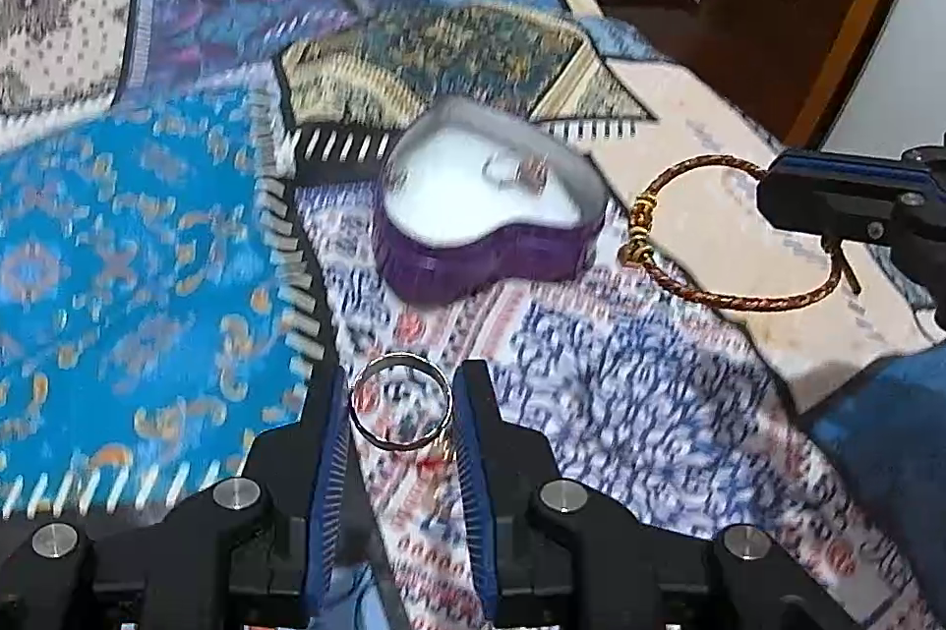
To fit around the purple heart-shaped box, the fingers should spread 4 in.
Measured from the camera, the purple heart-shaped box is 9 in away.
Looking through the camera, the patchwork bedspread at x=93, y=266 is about 10 in away.
